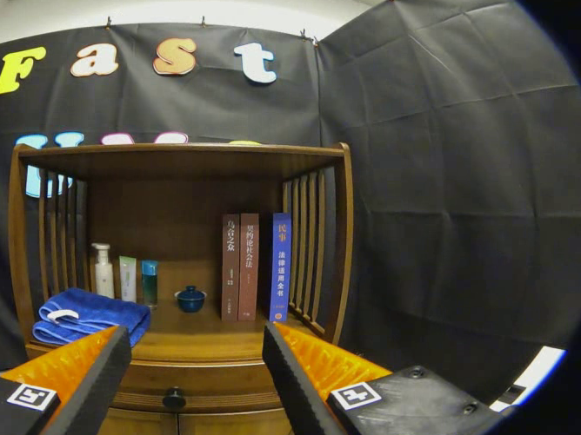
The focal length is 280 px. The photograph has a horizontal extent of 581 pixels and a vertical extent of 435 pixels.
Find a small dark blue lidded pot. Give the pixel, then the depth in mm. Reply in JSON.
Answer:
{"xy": [190, 299], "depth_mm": 584}

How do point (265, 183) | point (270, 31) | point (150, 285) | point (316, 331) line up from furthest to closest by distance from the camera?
1. point (270, 31)
2. point (265, 183)
3. point (150, 285)
4. point (316, 331)

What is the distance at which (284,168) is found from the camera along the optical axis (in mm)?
566

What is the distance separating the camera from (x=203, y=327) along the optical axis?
52.2 cm

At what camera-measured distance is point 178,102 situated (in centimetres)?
105.8

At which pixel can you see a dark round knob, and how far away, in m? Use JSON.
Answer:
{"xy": [174, 398], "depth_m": 0.320}

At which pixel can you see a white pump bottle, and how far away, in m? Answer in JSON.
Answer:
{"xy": [103, 270], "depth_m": 0.531}

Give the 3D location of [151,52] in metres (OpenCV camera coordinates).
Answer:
(-0.584, -0.923, 1.024)

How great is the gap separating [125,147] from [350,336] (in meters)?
1.111

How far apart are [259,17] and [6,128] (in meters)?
1.541

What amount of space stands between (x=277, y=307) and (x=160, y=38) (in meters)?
1.453

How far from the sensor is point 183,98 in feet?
3.503

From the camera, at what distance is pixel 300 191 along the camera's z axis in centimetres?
65.5

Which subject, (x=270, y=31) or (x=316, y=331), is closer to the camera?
(x=316, y=331)

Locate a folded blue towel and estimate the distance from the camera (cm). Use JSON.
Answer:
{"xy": [90, 316], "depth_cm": 36.5}

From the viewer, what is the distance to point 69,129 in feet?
2.814

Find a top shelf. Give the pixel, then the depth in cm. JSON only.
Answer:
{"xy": [183, 155], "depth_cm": 40.5}

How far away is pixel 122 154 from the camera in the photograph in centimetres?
36.1

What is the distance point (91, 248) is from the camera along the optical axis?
1.992 feet

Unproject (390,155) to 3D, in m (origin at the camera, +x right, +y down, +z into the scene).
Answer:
(0.382, -0.249, 0.991)

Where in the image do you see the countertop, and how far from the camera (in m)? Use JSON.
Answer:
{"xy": [192, 342], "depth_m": 0.445}

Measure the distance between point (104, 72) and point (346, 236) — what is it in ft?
4.215

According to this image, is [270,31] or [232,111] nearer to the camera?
[232,111]
